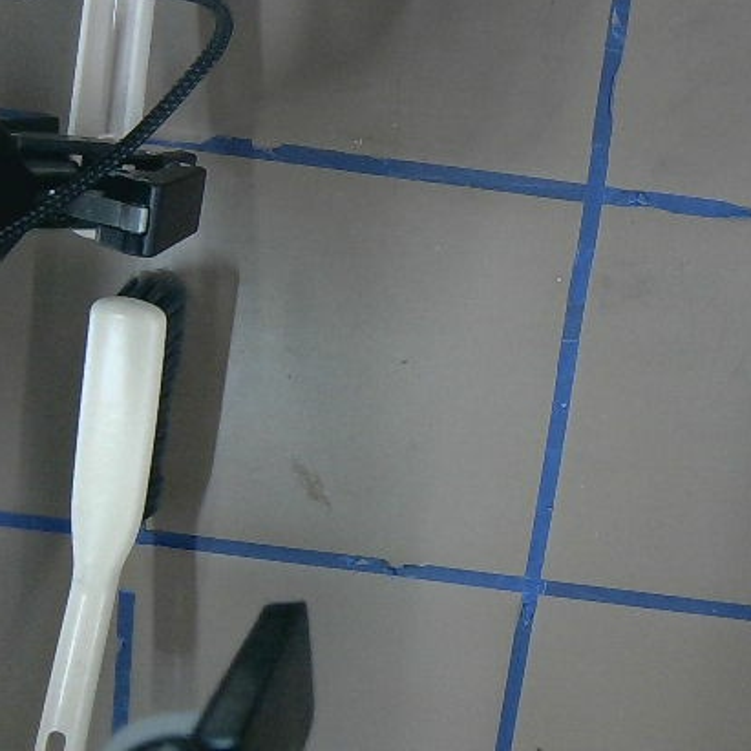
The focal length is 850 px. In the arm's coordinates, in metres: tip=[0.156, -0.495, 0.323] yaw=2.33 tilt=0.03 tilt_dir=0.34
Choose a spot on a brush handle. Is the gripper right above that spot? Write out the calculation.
Brush handle: at (125, 331)
Going straight down, the gripper lands at: (525, 335)
Offset right in the image ≈ -0.203 m
Offset up in the image ≈ 0.015 m
Image right, in the arm's axes = (cos(yaw), sin(yaw)) = (cos(2.33), sin(2.33)) = (-0.688, 0.725)
Image up, in the arm's axes = (-sin(yaw), cos(yaw)) = (-0.725, -0.688)
Move = offset right · image right + offset up · image up = -0.203 · (-0.688, 0.725) + 0.015 · (-0.725, -0.688) = (0.129, -0.157) m
Goal = tip + move = (0.156, -0.495) + (0.129, -0.157) = (0.285, -0.652) m
Distance to move = √(0.129² + (-0.157)²) = 0.203 m
Lined up (within 0.02 m)? 0.203 ≥ 0.02, so no
